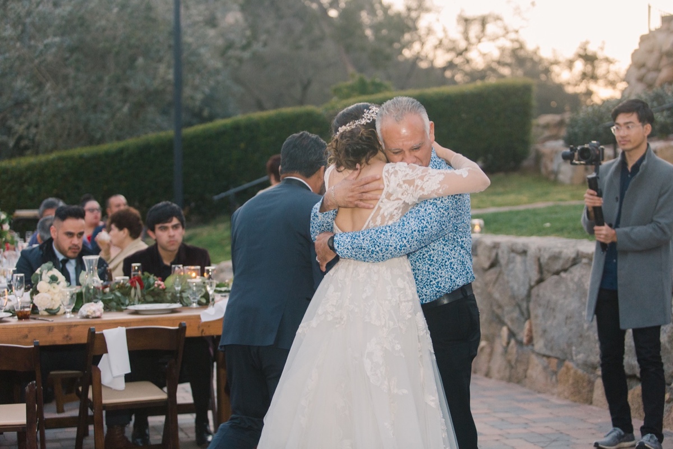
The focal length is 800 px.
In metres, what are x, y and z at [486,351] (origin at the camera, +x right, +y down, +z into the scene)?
(1.47, 1.24, 7.84)

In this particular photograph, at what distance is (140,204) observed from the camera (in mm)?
17344

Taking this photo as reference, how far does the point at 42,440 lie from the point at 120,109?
50.2 ft

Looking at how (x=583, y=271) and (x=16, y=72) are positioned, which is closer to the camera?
(x=583, y=271)

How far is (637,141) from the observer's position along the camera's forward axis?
5.01 m

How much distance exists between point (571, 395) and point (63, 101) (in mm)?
15477

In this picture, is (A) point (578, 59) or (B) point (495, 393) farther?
(A) point (578, 59)

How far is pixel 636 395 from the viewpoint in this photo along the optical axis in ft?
19.1

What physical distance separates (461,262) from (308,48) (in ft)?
86.5

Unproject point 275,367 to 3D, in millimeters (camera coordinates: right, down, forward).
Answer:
(-299, 702, 3943)

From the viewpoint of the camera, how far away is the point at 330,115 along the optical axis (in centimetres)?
1631

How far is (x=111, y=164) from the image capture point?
56.1 feet

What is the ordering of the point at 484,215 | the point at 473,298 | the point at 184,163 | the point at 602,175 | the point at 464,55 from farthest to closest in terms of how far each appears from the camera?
the point at 464,55 → the point at 184,163 → the point at 484,215 → the point at 602,175 → the point at 473,298

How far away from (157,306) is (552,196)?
839 centimetres

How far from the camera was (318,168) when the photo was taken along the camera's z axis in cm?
421

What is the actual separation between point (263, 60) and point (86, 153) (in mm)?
12023

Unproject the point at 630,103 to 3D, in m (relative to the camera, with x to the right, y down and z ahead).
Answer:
(1.84, -0.76, 5.02)

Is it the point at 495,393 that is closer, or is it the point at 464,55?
the point at 495,393

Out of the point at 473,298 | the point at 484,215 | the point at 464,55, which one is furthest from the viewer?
the point at 464,55

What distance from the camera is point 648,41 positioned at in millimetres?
14508

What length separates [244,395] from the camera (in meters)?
4.01

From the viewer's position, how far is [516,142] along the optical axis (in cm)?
1575

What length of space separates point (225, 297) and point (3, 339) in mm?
1529
